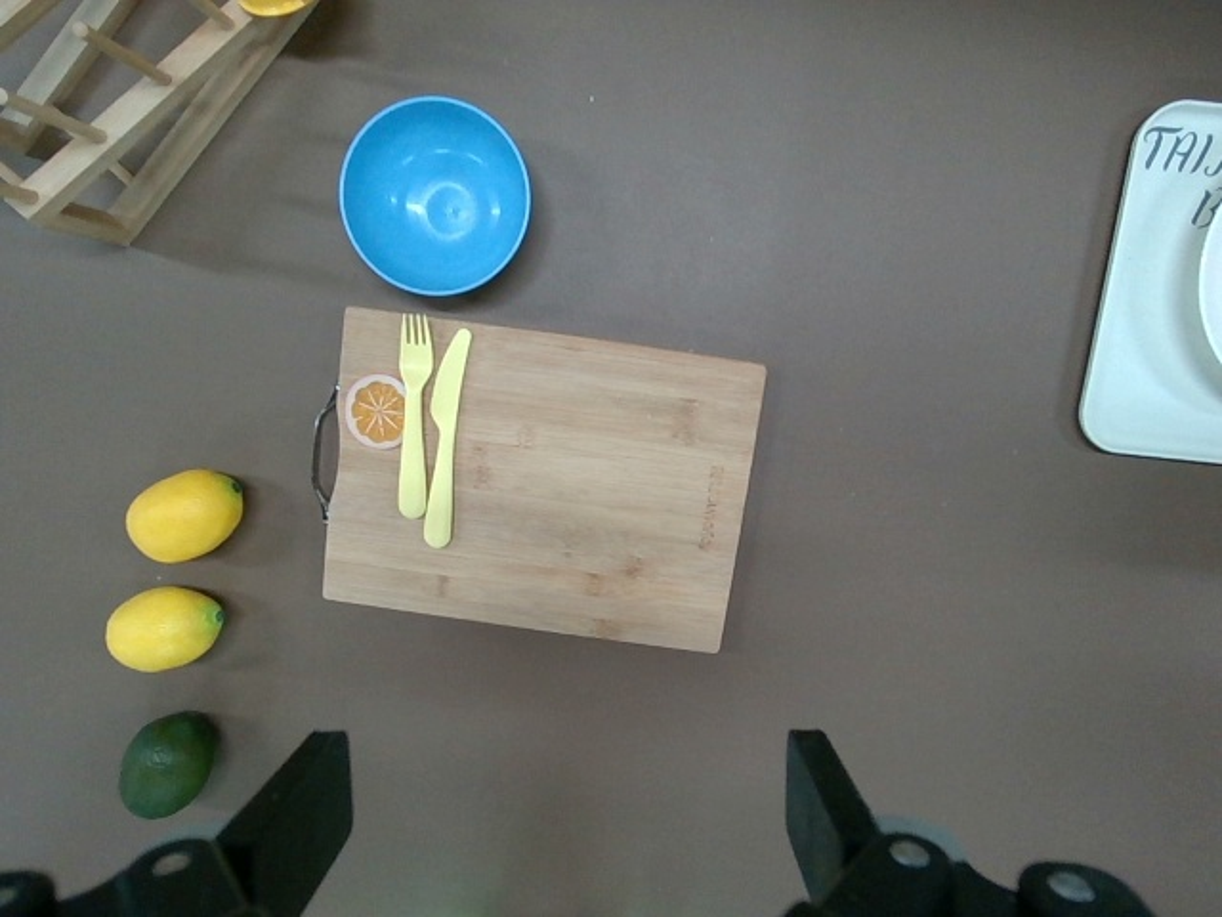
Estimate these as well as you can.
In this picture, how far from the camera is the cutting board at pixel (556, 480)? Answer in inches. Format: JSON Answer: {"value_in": 22.9}
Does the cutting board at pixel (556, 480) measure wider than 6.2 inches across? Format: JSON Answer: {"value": true}
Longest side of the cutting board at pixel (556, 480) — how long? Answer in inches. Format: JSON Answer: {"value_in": 13.5}
